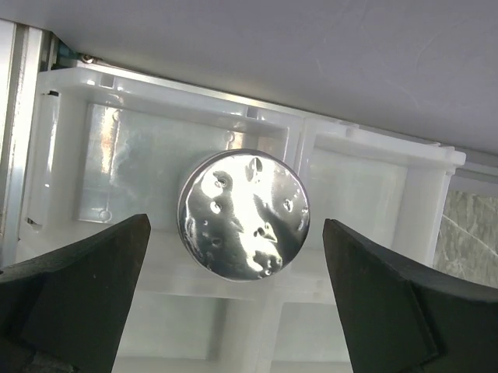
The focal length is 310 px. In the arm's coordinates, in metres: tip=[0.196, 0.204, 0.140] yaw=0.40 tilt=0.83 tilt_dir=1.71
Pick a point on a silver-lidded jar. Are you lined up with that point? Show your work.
Silver-lidded jar: at (243, 217)
Going straight down, the gripper lands at: (235, 224)
Gap right in the picture ≈ -0.001 m
Gap up in the picture ≈ 0.007 m
Picture right, in the arm's axes = (cos(yaw), sin(yaw)) = (cos(0.40), sin(0.40)) = (0.921, 0.389)
Picture up, in the arm's axes = (-sin(yaw), cos(yaw)) = (-0.389, 0.921)
Move = gap right × picture right + gap up × picture up = -0.001 × (0.921, 0.389) + 0.007 × (-0.389, 0.921) = (-0.004, 0.006) m
Goal = tip + move = (0.196, 0.204) + (-0.004, 0.006) = (0.192, 0.210) m
Distance to move = √((-0.004)² + 0.006²) = 0.007 m
Lined up (within 0.02 m)? 0.007 < 0.02, so yes
